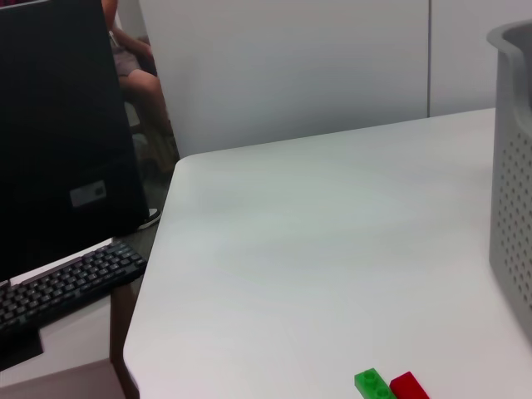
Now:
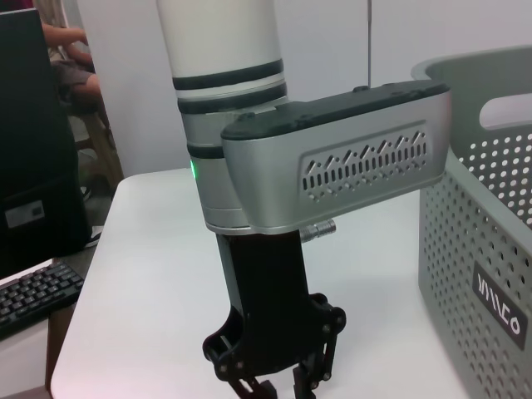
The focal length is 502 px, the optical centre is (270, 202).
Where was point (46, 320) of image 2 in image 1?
[108, 296]
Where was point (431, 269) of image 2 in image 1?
[505, 244]
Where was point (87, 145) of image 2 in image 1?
[138, 130]
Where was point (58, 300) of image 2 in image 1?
[119, 277]
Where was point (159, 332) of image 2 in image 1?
[224, 304]
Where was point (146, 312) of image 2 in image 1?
[210, 286]
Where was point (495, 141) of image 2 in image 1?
out of view
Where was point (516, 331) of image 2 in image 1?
out of view
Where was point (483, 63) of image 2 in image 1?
out of view
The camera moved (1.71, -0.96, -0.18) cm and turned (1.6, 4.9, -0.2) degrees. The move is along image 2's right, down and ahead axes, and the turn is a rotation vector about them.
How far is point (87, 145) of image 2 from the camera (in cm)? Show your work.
Same point in image 1: (138, 130)
Lens distortion: small
With the camera's turn undone = (138, 130) rotated by (-1.6, -4.9, 0.2) degrees = (92, 142)
Disparity in x = 92 - 87 = 5 px, too small to triangulate
Estimated depth ≈ 222.4 cm
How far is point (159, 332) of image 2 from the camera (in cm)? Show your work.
Same point in image 1: (224, 304)
Lens distortion: small
With the camera's turn undone = (224, 304) rotated by (-1.6, -4.9, 0.2) degrees = (179, 320)
Disparity in x = 179 - 159 = 20 px
Pixels from centre = 179 - 270 = -91 px
Depth = (focal length * move right - pixels from centre * move ahead) / disparity = (502 * 1.71 - (-91) * (-0.18)) / 20 = (858.42 - 16.38) / 20 = 842.04 / 20 = 42.1 cm
